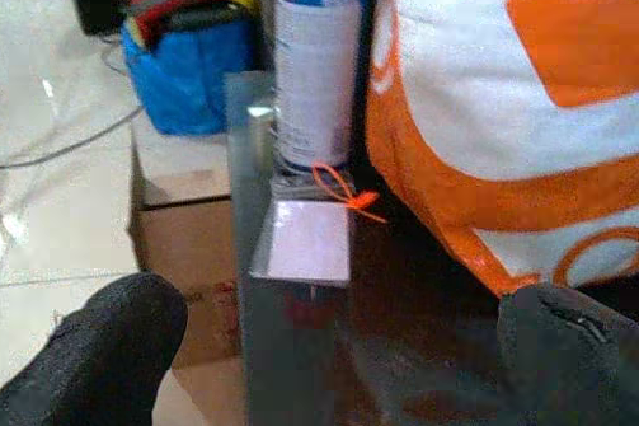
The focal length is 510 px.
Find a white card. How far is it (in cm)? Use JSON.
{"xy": [306, 238], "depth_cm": 36.3}
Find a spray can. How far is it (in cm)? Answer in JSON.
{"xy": [319, 52], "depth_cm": 34.5}
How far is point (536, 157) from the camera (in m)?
0.26
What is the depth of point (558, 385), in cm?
7.9
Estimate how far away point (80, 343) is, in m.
0.07
